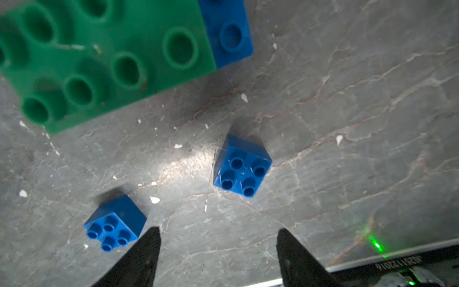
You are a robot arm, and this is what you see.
Question: I'd like the distance from the camera to the green brick seen at <106, 56>. (in m) Leave out the unit.
Answer: 0.048

Question: How much lateral travel brings the tool tip in line with the green brick seen at <106, 56>, in m? Leave out the unit. Count left as positive.
Answer: 0.034

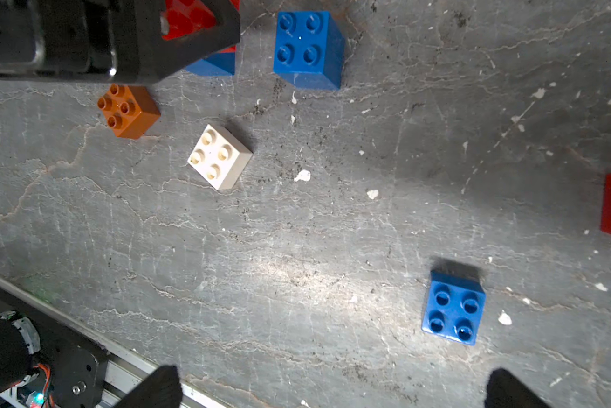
Question: I'd like the distance from the camera to the small blue brick. (in m) Leave out the unit.
Answer: 0.188

Question: How much lateral travel brings the tool tip in line with the small blue brick, in m? Leave out the unit. Use signs: + is left.
Answer: -0.068

